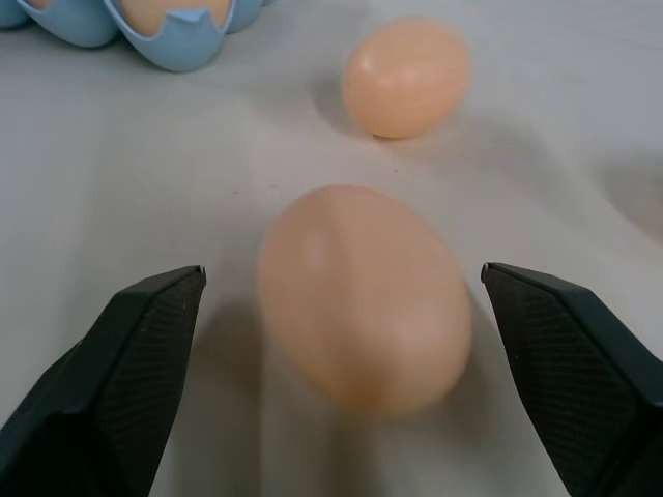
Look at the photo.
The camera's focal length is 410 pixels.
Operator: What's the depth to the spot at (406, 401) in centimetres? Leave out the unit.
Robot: 8.1
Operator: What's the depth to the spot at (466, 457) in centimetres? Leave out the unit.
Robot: 8.7
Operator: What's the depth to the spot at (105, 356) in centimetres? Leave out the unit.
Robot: 6.0
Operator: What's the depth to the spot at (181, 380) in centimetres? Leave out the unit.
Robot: 8.3
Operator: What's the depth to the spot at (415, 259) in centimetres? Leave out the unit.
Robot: 8.4
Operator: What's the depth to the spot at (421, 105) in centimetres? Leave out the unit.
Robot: 13.6
